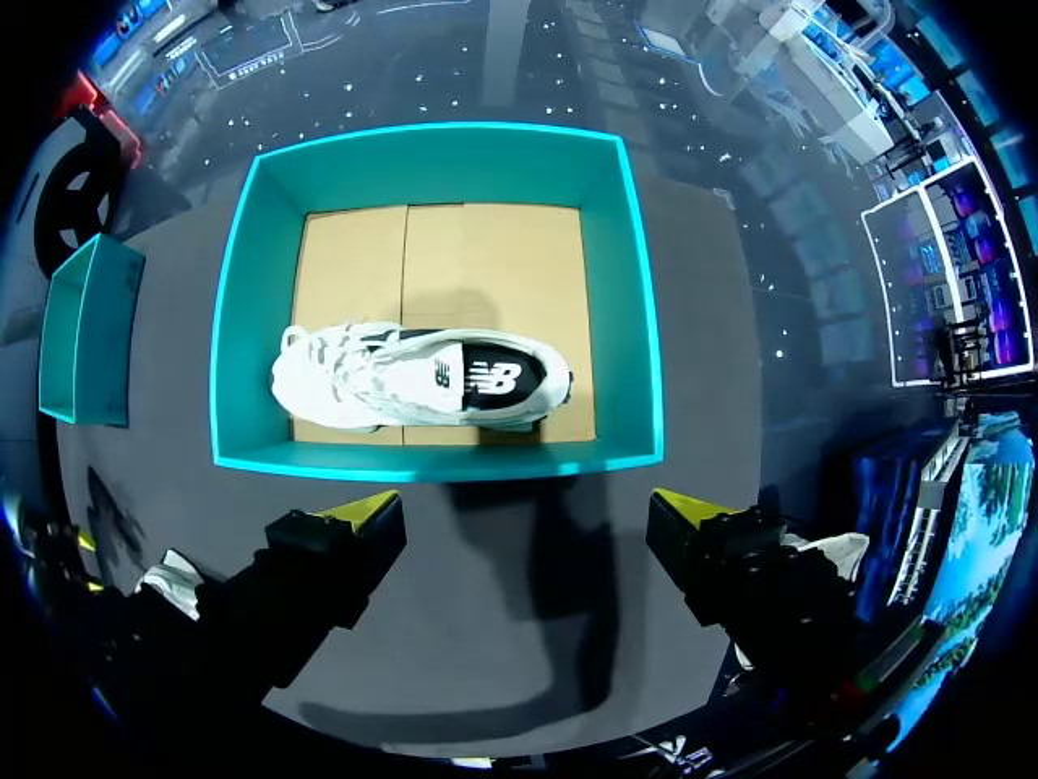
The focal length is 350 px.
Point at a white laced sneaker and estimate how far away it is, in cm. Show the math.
Position in the image: (422, 375)
Endpoints: (421, 330), (421, 426)
Size in the image = 426 - 330 = 96 px
Actual size: about 7.6 cm
Depth = focal length * actual size / size in the image = 350 * 7.6 / 96 = 27.7 cm
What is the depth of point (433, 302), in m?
0.364
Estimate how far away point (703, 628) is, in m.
0.382
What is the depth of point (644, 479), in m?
0.387
